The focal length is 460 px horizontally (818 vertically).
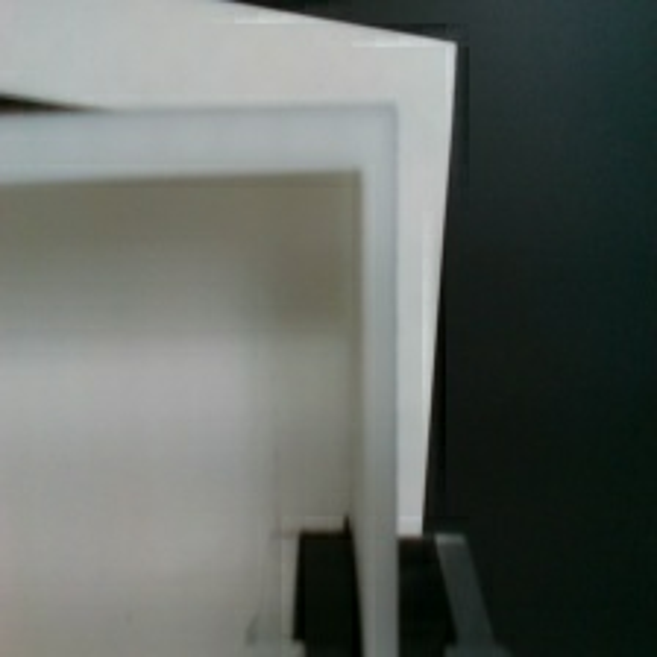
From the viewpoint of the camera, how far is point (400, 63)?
138 millimetres

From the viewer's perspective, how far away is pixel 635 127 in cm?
17.2

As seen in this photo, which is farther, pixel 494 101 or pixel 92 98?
pixel 494 101

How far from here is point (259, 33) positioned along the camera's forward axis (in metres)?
0.135

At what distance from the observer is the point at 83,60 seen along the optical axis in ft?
0.442

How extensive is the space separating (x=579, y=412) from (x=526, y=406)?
0.069ft

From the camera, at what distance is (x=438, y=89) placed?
0.140 meters

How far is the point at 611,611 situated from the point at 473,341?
0.086 metres

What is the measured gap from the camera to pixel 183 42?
13.4cm

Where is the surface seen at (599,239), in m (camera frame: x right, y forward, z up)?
(0.100, 0.175, 0.018)

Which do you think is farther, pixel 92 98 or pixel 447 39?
pixel 447 39

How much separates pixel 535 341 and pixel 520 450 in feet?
0.081

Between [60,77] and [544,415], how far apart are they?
17.8 cm

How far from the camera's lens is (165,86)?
135 millimetres

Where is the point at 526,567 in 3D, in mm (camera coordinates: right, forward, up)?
(77, 185, -55)

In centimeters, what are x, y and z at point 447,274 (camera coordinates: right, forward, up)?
(4.3, 17.3, 1.0)

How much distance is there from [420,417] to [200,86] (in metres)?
0.088

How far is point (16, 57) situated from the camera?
5.31 inches

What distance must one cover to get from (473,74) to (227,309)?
116mm

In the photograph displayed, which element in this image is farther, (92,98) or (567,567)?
(567,567)

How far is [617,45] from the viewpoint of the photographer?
0.553 ft
